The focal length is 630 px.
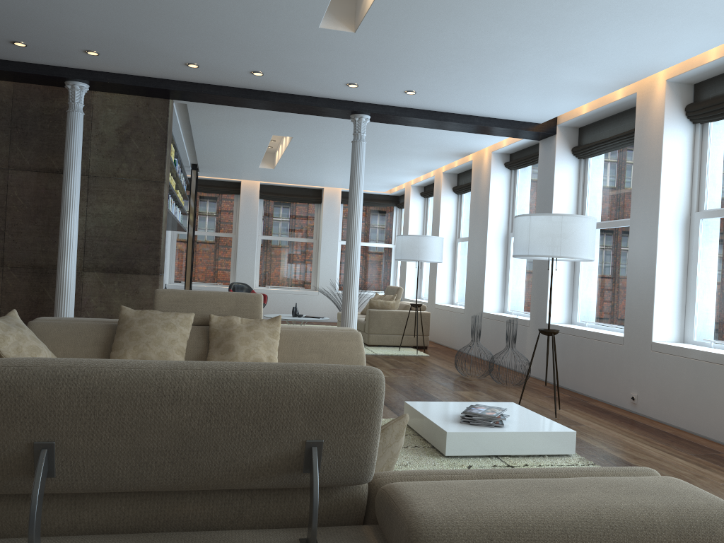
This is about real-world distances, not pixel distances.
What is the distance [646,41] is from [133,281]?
210 inches

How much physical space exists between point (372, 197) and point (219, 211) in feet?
11.5

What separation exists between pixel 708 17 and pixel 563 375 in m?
3.92

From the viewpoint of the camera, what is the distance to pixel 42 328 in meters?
4.28

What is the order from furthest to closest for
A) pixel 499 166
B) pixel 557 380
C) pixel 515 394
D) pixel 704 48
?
pixel 499 166 → pixel 515 394 → pixel 557 380 → pixel 704 48

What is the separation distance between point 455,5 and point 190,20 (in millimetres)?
2024

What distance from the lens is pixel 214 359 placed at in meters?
4.30

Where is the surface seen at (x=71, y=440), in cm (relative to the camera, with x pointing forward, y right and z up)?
(116, -54, -31)

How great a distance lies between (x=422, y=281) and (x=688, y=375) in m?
7.89

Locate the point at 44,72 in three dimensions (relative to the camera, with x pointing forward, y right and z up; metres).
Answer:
(6.10, -3.09, 1.94)

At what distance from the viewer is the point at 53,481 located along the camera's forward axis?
3.87 feet

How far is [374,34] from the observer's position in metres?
4.87

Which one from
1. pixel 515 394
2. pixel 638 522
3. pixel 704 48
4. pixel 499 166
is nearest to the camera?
pixel 638 522

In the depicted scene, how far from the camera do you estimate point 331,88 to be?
6351mm

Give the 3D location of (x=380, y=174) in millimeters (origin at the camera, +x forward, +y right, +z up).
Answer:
(11724, 350, 1805)

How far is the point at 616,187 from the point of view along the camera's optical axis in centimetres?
679

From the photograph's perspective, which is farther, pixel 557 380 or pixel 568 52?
pixel 557 380

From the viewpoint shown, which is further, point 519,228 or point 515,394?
point 515,394

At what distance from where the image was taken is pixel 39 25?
5076mm

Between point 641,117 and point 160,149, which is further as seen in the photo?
point 160,149

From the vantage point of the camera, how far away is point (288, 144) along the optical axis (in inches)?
370

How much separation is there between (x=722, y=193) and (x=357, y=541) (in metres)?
5.24

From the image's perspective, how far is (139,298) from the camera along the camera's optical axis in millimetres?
6728
